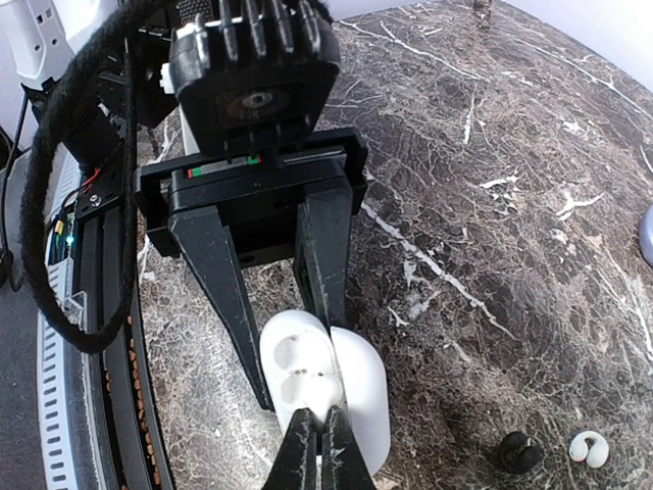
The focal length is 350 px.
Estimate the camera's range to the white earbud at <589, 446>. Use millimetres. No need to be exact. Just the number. 147
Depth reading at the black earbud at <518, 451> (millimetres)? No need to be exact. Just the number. 154
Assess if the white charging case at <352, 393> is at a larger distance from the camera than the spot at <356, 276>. nope
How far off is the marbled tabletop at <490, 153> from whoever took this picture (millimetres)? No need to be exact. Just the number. 289
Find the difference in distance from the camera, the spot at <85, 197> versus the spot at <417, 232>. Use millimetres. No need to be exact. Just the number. 80
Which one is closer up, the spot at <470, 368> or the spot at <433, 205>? spot at <470, 368>
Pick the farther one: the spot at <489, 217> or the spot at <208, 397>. spot at <489, 217>
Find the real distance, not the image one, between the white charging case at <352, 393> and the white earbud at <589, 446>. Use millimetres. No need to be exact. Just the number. 184
